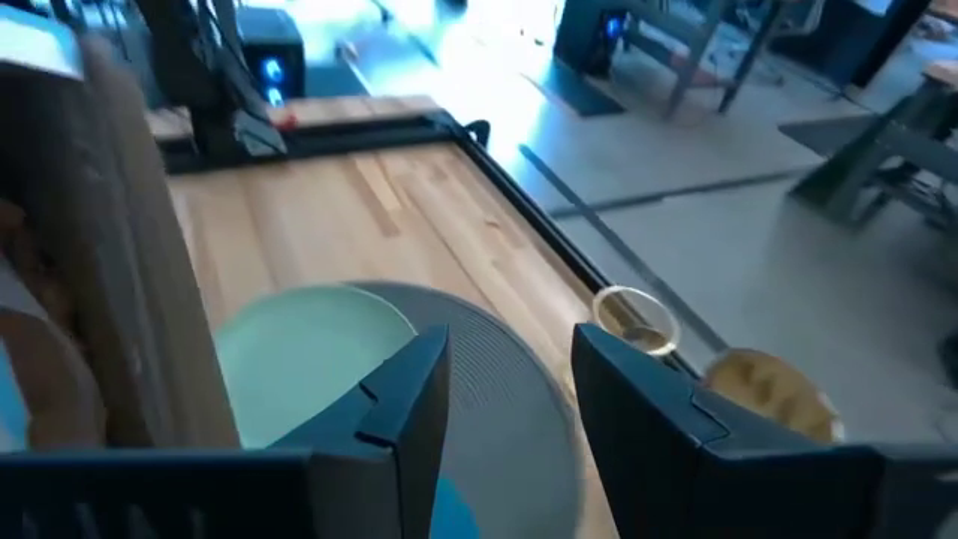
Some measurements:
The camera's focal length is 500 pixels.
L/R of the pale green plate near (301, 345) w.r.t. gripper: left
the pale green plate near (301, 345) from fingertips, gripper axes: 18.5 cm left; 18.5 cm down; 34.0 cm forward
